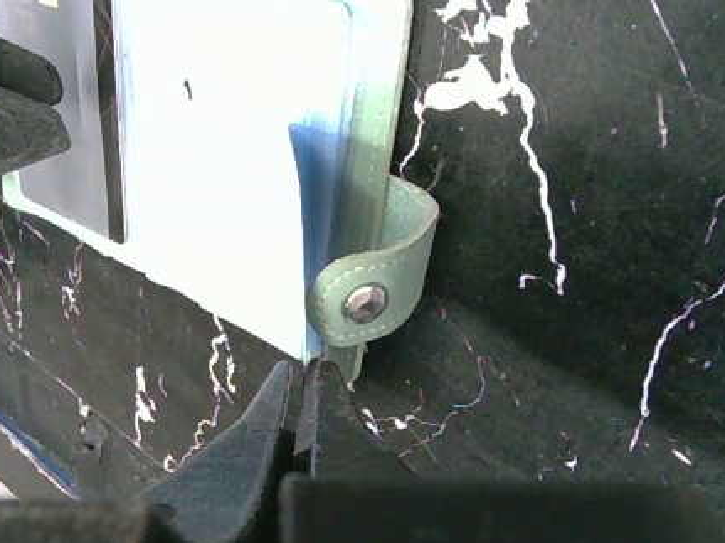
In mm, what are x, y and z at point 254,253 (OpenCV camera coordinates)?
(-29, -5, 196)

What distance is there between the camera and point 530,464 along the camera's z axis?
0.180 meters

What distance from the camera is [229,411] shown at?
0.811 ft

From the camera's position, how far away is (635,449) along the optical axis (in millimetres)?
161

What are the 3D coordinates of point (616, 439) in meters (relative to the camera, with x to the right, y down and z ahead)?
(0.057, 0.038, 0.163)

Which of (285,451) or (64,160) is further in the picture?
(64,160)

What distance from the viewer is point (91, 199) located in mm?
232

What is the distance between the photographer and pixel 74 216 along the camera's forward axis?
0.242m

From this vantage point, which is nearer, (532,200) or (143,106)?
(532,200)

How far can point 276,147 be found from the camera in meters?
0.176

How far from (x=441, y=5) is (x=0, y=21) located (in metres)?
0.152

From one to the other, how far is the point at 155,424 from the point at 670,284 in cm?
20.4

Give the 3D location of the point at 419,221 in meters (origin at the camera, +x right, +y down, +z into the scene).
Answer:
(0.013, -0.011, 0.165)

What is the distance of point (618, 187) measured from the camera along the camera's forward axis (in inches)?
5.60

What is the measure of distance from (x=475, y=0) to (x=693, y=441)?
10.1 centimetres

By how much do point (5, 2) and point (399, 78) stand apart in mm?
138

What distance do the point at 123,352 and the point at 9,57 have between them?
0.386 ft

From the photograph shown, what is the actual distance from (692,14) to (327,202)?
87mm

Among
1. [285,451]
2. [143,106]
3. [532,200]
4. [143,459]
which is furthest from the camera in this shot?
[143,459]

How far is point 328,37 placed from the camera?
16.3cm

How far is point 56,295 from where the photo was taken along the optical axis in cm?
28.9

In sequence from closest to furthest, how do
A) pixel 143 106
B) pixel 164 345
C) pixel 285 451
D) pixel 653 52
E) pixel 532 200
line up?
pixel 285 451
pixel 653 52
pixel 532 200
pixel 143 106
pixel 164 345

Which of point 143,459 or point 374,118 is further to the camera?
point 143,459
